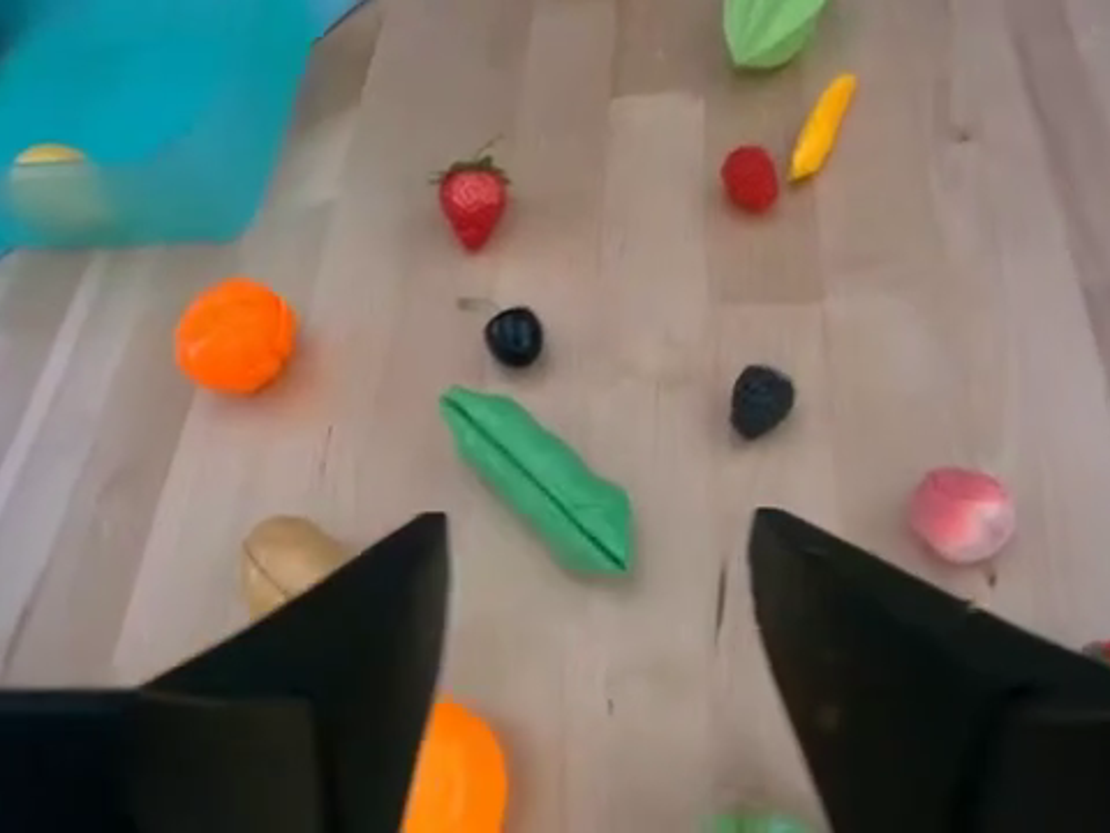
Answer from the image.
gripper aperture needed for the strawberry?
33 mm
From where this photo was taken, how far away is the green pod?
263 mm
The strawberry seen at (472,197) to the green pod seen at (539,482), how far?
142 mm
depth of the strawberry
332 mm
